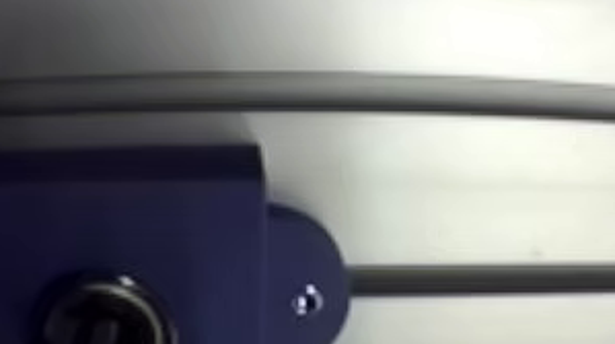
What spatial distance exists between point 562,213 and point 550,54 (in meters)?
0.043

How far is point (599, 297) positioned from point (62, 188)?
148 millimetres

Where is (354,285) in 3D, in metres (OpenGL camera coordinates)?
(0.013, -0.030, -0.208)

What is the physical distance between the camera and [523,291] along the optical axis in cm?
21.1

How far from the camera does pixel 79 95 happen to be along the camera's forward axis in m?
0.183

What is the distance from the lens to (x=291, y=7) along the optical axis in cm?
17.9

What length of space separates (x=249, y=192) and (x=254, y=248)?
13 millimetres

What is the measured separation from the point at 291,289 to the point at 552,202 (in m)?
0.073

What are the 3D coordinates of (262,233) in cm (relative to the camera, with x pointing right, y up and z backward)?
(-1.0, -1.3, -17.0)

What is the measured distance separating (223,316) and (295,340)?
0.090 ft

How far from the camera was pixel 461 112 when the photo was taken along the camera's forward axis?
19.3 centimetres

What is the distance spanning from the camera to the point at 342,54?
0.183 meters

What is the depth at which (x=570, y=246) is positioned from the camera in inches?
8.11

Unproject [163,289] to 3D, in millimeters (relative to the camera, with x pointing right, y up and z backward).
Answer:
(-32, -26, -172)

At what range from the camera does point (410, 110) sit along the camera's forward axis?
192mm

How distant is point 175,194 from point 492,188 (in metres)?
0.082

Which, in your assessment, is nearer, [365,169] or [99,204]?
[99,204]

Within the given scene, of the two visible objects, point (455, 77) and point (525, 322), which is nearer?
point (455, 77)

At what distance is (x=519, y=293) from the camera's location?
21.1 cm

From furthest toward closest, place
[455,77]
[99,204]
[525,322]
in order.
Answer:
1. [525,322]
2. [455,77]
3. [99,204]

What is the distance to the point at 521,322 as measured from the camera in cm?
21.3

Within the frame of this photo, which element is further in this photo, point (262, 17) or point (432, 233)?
point (432, 233)

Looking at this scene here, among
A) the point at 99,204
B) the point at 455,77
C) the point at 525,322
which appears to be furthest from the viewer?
the point at 525,322
